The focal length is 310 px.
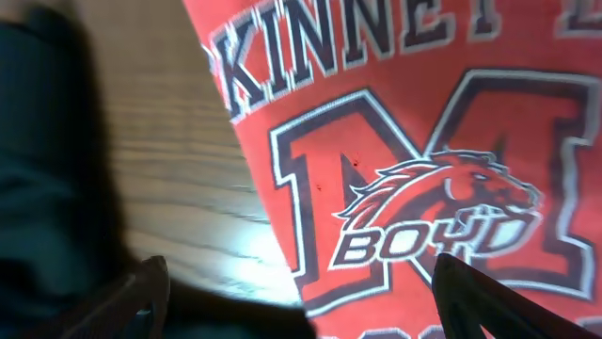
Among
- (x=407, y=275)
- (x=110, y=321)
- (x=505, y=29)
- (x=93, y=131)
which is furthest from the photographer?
(x=93, y=131)

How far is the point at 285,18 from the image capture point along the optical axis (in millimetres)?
143

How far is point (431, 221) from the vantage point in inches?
5.83

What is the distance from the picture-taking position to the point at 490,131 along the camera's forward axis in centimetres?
13.6

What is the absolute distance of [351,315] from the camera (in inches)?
6.45

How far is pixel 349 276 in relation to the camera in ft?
0.528

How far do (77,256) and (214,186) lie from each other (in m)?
0.086

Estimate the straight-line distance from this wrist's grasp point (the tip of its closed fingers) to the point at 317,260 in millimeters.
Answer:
70

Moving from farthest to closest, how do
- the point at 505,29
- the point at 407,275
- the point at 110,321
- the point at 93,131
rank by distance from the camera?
the point at 93,131
the point at 407,275
the point at 505,29
the point at 110,321

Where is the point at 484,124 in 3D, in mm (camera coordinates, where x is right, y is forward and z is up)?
(84, 136, 19)

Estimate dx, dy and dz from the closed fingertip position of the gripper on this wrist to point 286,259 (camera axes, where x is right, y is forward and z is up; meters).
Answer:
(-0.006, 0.072, -0.015)

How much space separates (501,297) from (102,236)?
0.199m

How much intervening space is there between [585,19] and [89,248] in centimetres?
26.3

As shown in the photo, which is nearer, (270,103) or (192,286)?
(270,103)

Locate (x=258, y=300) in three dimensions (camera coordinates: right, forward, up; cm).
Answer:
(-2.3, 17.6, -7.7)

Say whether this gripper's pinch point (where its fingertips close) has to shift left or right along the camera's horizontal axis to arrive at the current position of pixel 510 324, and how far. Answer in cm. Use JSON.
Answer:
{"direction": "right", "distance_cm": 4.3}

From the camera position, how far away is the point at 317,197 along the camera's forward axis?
15.7 cm

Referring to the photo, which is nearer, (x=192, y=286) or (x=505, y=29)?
(x=505, y=29)

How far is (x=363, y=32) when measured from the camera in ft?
0.454

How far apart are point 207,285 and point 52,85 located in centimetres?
14.1

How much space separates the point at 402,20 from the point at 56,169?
0.628 ft

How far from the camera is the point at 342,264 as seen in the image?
160mm

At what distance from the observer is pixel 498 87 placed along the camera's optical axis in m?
0.132

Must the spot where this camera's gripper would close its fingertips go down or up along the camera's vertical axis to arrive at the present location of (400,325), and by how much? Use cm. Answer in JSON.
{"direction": "down", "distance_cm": 4.8}

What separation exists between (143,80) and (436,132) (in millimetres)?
153

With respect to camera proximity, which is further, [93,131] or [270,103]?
[93,131]

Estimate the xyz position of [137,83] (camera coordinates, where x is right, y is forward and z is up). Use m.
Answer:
(-0.088, 0.166, 0.046)
